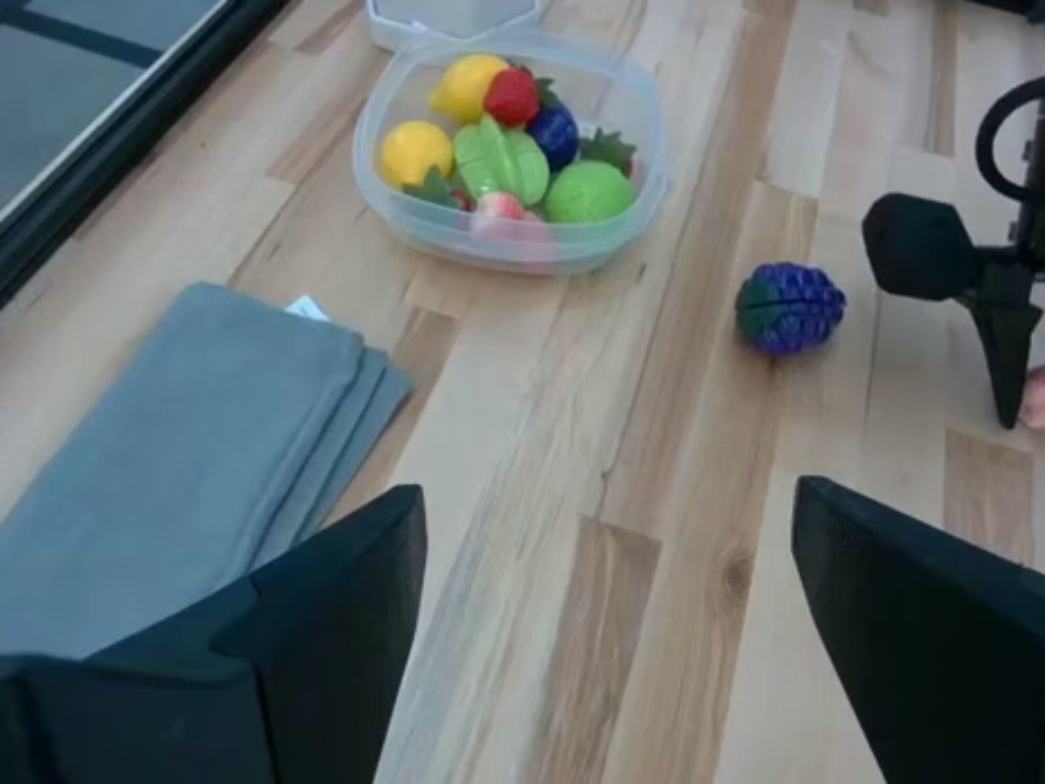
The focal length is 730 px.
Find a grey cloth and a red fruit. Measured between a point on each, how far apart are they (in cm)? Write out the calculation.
Grey cloth: pixel (183, 487), depth ≈ 32.6 cm
Red fruit: pixel (514, 100), depth ≈ 41.3 cm
Difference across the image ≈ 25.4 cm
Depth difference = 41.3 − 32.6 = 8.7 cm
Total distance = √(difference across the image² + depth difference²) = √(25.4² + 8.7²) = 26.8 cm
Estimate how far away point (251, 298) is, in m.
0.378
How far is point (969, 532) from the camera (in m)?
0.360
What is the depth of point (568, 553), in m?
0.337
